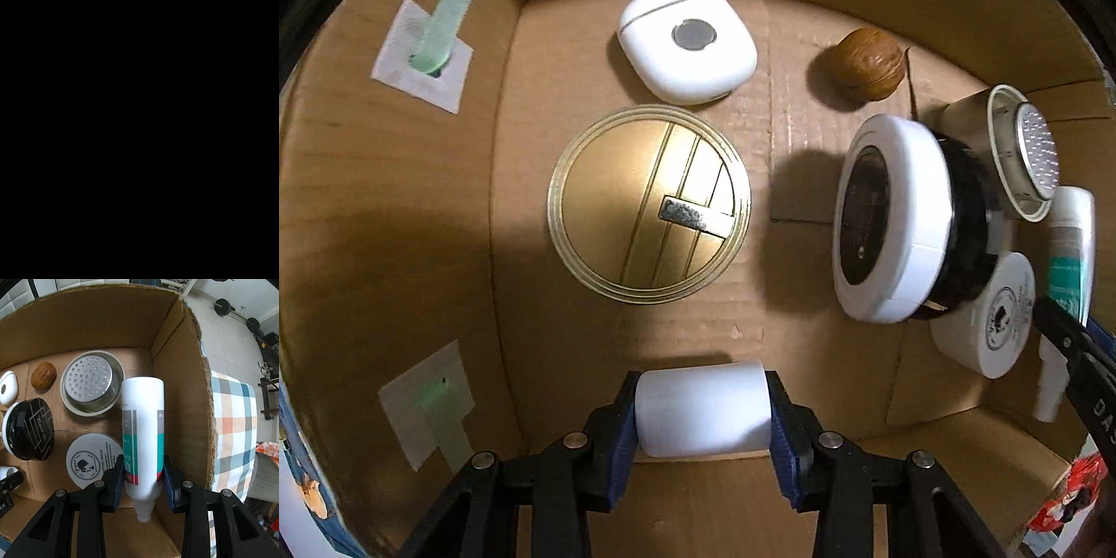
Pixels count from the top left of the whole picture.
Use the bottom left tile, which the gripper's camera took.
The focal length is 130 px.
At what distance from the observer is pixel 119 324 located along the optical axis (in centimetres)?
12.6

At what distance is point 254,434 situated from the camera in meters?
0.220

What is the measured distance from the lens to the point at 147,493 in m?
0.095

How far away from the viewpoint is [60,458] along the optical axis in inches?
6.25

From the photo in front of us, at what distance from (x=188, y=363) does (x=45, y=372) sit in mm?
170

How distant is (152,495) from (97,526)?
0.062 metres

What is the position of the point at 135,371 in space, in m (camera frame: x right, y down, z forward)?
(-0.005, -0.065, 0.177)

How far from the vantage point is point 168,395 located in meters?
0.135

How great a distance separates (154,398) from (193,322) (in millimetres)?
70

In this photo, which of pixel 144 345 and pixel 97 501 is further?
pixel 144 345

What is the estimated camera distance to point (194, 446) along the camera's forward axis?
0.302 feet

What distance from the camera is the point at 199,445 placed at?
0.086 m

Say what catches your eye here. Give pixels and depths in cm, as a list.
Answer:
- round white cream tin (94, 461): 12.6 cm

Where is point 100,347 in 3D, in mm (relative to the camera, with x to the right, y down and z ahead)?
(-57, -104, 169)

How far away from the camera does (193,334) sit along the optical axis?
0.263 ft

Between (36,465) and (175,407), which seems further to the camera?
(36,465)

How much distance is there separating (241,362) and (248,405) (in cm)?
153.5

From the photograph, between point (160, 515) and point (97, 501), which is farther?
point (160, 515)
